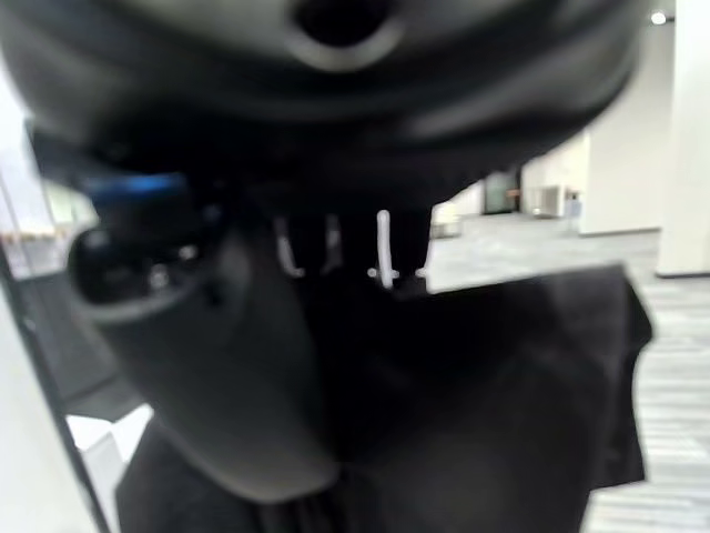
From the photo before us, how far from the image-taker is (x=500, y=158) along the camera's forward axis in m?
0.064

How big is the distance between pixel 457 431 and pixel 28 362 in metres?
0.278

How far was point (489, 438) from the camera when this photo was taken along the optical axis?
0.260 ft

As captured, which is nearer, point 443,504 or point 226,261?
point 226,261

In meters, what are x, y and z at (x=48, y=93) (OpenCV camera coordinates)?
(-0.044, -0.026, 0.047)

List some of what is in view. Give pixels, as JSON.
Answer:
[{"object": "black garment", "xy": [523, 389]}]

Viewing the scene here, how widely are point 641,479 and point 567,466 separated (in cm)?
4.0

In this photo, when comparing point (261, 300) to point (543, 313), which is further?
point (543, 313)

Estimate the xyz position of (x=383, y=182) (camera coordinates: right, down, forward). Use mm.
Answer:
(6, -19, 66)

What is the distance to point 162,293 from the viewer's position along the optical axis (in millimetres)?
51

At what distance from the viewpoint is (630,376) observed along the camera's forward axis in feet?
0.290

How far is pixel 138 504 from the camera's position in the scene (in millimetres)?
98

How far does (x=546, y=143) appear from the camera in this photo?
0.061 m

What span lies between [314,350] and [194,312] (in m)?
0.034

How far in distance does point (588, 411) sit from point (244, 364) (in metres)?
0.081

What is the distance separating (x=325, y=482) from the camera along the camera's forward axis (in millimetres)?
83

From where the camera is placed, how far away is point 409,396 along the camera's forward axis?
8.4cm

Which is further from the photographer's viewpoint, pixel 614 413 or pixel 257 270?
pixel 614 413
